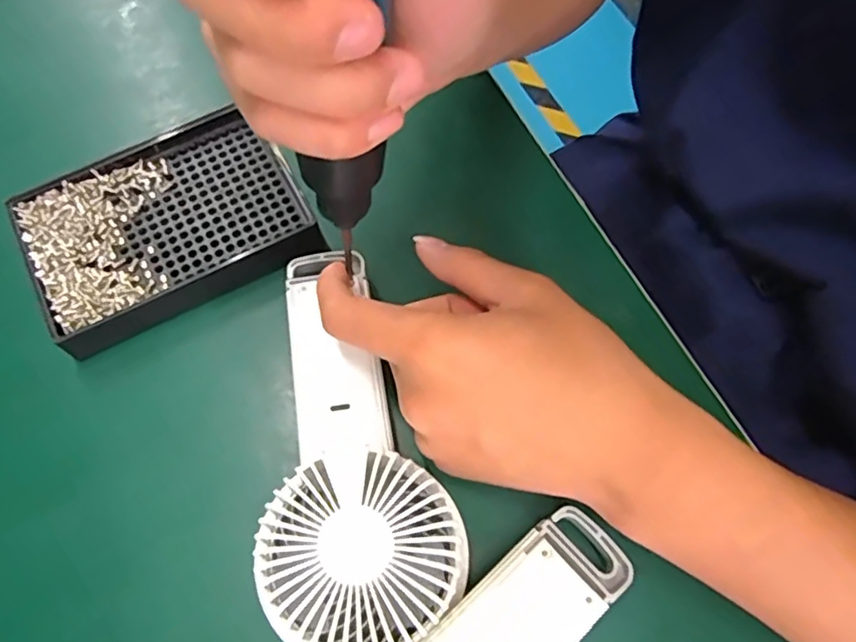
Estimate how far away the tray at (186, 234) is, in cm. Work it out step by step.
Endpoints: (33, 285), (291, 174)
Real size ~ 14.7 cm
Size in the image = sqrt((291 - 33)**2 + (285 - 174)**2) = 281 px
Focal length ~ 590 px
Distance from the camera = focal length * real size / size in the image = 590 * 14.7 / 281 = 30.9 cm
